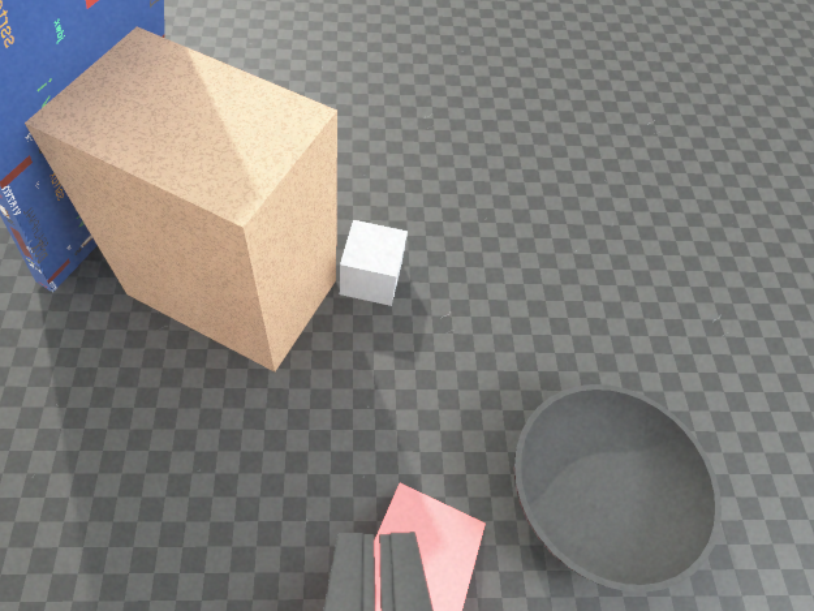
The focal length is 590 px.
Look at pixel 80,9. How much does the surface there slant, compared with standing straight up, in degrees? 16 degrees
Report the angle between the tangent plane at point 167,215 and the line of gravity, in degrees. 0 degrees
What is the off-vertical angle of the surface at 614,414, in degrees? 43 degrees
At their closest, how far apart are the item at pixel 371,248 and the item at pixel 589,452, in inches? 4.0 in
